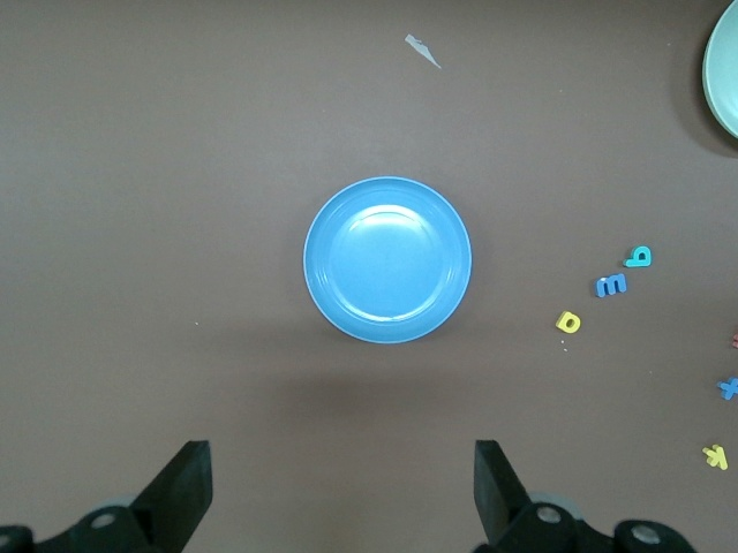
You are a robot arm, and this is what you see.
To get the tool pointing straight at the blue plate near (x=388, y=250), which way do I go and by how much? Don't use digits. right by three centimetres, up by seven centimetres
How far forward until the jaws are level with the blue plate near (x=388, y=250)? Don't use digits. thirty-nine centimetres
